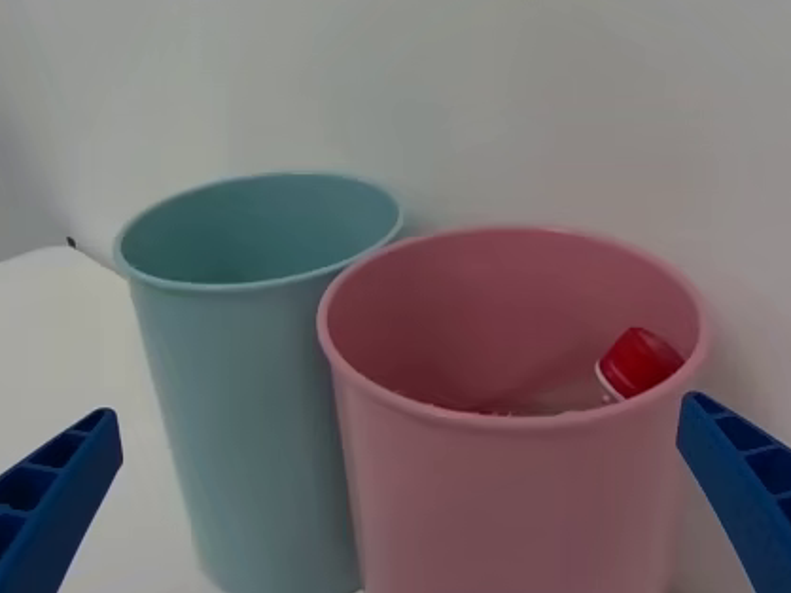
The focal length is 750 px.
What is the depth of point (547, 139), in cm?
39.9
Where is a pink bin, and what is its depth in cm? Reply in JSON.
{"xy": [517, 512], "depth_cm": 26.5}
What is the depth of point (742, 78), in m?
0.32
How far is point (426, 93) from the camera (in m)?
0.45
